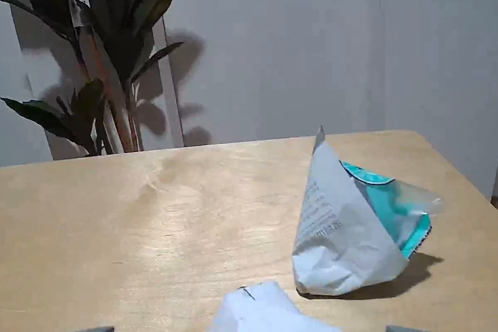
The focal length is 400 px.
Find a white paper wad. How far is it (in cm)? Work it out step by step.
Pixel: (345, 251)
Edge pixels: (309, 293), (378, 174)
Apparent span = sqrt((378 - 309)^2 + (293 - 174)^2) = 138 px
Real span ≈ 8.7 cm
Depth = focal length * real span / apparent span = 400 * 8.7 / 138 = 25.2 cm
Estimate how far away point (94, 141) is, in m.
1.38
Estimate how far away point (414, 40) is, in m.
1.35
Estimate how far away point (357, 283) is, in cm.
25.0
